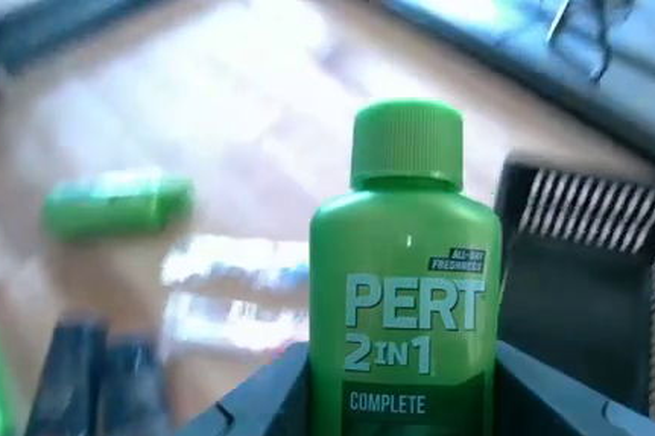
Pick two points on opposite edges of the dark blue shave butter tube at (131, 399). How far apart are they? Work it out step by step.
True span ≈ 3.6 cm
Endpoints: (100, 398), (167, 401)
Span in pixels = √((167 - 100)² + (401 - 398)²) = 67 px
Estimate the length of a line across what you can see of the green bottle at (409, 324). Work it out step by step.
True span ≈ 3.4 cm
Endpoints: (310, 321), (496, 327)
Span in pixels = √((496 - 310)² + (327 - 321)²) = 186 px
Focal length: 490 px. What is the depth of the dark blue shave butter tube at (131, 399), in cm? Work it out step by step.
Depth = focal length × true span / span in pixels = 490 × 3.6 / 67 = 26.3 cm
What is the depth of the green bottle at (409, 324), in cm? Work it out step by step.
Depth = focal length × true span / span in pixels = 490 × 3.4 / 186 = 9.0 cm
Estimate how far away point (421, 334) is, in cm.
8.4
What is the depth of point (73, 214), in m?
0.334
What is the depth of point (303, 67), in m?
0.432
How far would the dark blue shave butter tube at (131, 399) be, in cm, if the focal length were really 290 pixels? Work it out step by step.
Depth = focal length × true span / span in pixels = 290 × 3.6 / 67 = 15.6 cm
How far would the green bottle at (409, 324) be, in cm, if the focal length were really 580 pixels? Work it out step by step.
Depth = focal length × true span / span in pixels = 580 × 3.4 / 186 = 10.6 cm
